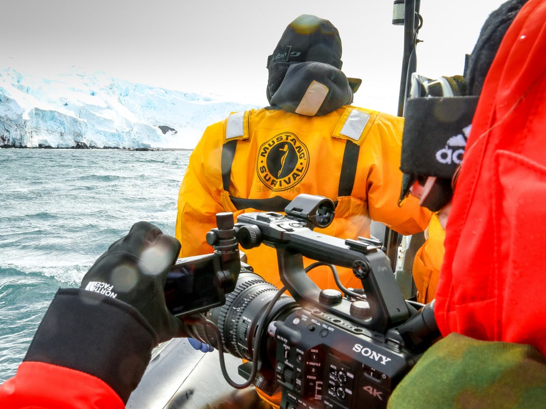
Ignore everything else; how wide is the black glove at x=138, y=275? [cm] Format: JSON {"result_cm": 11.1}
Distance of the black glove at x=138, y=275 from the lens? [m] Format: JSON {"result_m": 0.578}
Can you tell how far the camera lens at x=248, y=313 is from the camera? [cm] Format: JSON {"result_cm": 70.1}
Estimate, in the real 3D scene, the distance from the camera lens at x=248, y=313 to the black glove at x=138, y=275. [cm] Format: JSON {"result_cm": 17.9}
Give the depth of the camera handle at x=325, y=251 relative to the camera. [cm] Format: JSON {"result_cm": 65.6}
